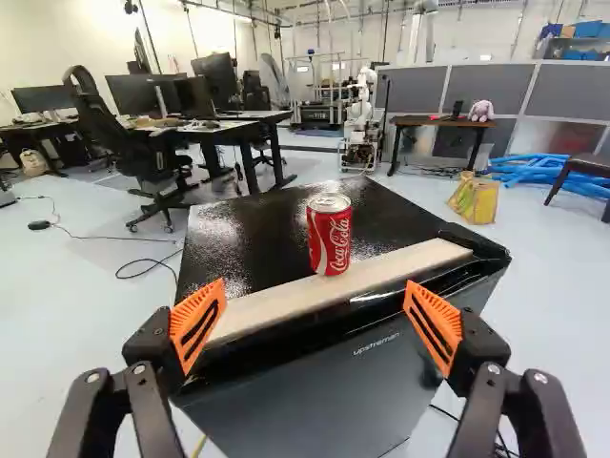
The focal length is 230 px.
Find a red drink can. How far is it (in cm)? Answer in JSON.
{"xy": [331, 236], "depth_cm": 27.7}
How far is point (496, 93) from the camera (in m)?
2.60
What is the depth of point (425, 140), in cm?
299.1
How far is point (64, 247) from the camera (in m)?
1.82
